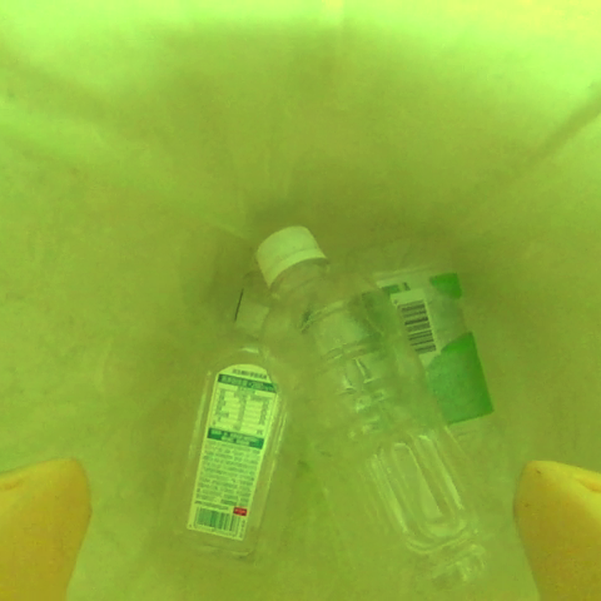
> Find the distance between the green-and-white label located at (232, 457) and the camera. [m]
0.225
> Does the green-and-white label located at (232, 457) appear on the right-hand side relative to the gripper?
nope
